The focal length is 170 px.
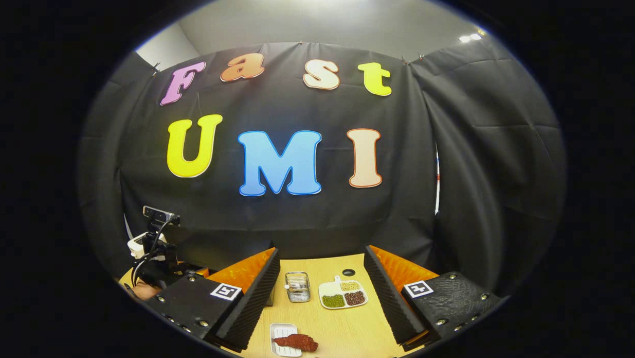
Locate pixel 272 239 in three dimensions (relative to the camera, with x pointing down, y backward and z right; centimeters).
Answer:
(30.1, -66.7, -19.8)

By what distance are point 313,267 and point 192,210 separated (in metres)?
0.62

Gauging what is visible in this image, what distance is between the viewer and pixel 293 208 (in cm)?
68.3

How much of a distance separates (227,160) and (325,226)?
53.9 cm

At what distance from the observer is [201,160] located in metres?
0.60

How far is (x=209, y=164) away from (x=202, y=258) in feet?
1.71

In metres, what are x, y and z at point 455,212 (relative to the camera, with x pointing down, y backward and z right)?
(0.181, -0.567, 0.660)

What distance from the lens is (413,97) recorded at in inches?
28.03

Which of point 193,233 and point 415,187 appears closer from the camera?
point 193,233

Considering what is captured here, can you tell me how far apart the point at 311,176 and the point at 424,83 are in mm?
896

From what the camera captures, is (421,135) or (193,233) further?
(421,135)

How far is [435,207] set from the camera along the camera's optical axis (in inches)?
27.77

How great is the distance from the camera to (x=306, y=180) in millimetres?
691

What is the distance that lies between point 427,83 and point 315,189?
928 mm

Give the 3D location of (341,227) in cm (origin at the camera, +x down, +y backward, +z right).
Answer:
(25.1, -71.4, 10.7)

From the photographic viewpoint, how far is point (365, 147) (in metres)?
0.72

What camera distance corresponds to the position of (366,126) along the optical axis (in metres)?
0.72

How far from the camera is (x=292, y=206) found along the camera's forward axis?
0.68 meters

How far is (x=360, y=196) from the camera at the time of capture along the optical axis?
2.380 feet

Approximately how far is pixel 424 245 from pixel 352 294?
0.55m
